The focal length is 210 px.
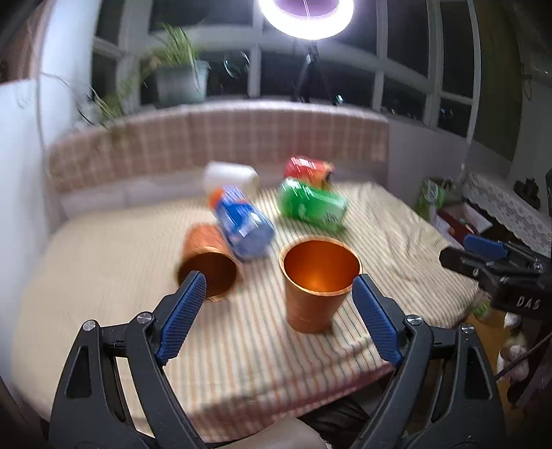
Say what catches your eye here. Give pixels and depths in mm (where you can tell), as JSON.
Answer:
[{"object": "red can", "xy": [309, 169], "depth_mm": 418}, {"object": "green can", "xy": [311, 204], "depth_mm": 352}, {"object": "blue bottle", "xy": [242, 225], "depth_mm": 268}, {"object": "orange metal cup", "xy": [316, 287]}, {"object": "white cup", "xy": [229, 178], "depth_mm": 398}]

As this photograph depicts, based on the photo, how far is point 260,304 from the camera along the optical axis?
0.235 meters

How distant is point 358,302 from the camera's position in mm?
101

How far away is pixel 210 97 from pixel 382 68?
119.3cm

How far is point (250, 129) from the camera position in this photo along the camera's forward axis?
429 millimetres

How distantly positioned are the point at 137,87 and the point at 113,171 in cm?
82.7

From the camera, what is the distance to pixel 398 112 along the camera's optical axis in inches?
52.91

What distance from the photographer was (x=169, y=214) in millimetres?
389

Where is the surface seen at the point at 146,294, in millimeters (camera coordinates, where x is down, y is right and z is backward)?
(97, -168, -226)

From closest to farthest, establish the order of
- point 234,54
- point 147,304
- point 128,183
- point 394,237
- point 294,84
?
point 147,304 < point 394,237 < point 128,183 < point 234,54 < point 294,84

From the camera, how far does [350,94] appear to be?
1206 millimetres

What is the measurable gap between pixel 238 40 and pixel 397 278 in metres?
1.228

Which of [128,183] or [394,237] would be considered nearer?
[394,237]

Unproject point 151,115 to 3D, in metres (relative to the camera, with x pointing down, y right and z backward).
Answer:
(-0.216, -0.262, -0.352)

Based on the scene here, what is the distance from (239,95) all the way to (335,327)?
119.8cm

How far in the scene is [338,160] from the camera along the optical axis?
0.534 meters

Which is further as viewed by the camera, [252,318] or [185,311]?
[252,318]

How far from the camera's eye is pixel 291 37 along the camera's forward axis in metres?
0.877
